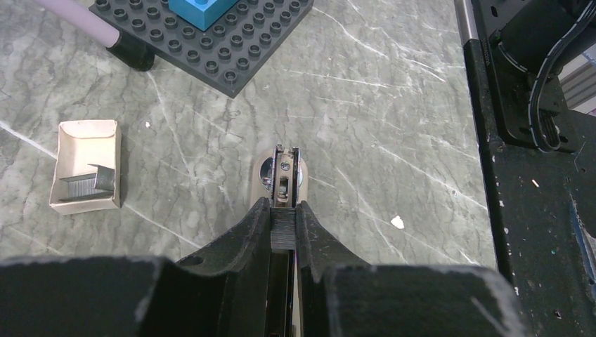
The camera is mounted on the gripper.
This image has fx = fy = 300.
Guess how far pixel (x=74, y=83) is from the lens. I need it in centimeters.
20.6 centimeters
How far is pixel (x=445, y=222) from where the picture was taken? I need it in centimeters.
21.4 centimeters
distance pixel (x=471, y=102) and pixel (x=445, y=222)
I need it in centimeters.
12.2 centimeters
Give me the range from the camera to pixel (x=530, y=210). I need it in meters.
0.229 meters
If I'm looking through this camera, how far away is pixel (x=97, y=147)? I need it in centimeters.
18.7 centimeters
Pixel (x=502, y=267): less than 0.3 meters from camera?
yes
